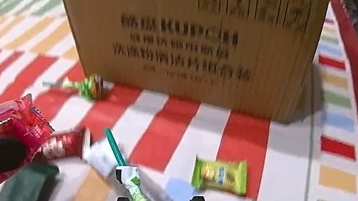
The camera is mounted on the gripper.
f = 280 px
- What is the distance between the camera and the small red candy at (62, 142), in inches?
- 9.2 inches
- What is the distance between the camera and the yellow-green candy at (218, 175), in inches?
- 8.1 inches
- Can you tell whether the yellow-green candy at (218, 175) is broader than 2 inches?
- no
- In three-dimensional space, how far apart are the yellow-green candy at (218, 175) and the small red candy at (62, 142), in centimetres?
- 13.5 centimetres
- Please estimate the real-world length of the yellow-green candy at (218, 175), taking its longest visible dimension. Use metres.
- 0.044 metres
